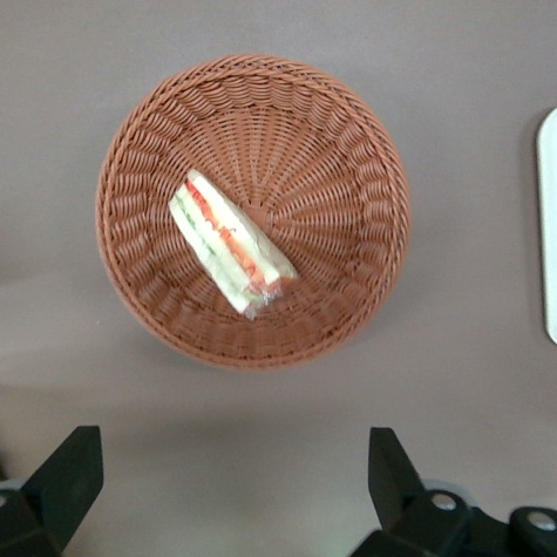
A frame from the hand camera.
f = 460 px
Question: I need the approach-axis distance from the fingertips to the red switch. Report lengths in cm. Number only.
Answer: Not in view.

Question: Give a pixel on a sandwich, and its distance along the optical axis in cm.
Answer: 231,244, 38.5 centimetres

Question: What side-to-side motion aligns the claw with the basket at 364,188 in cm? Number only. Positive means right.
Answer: 10.4

